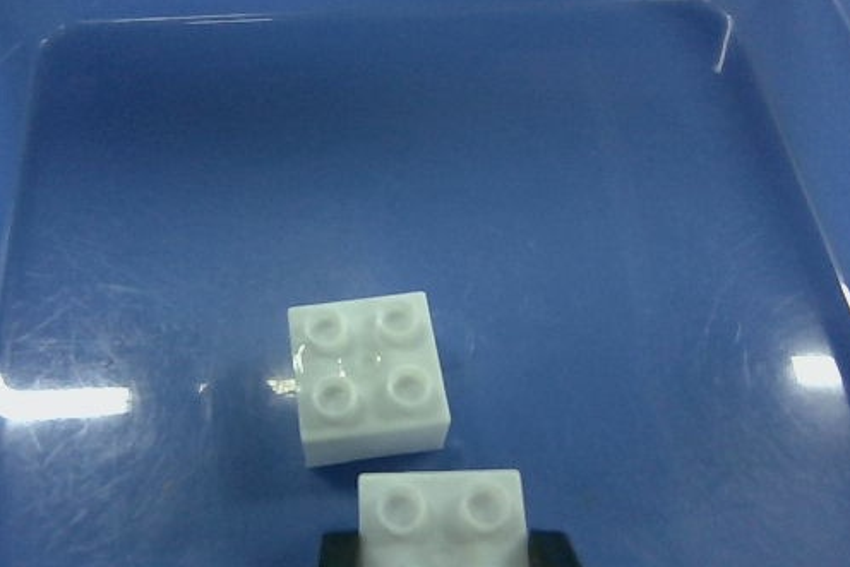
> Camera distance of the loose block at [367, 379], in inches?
6.7 in
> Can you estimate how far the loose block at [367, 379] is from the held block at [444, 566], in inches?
1.7 in
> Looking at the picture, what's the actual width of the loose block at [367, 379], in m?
0.031 m
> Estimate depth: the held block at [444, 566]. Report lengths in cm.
14.5 cm
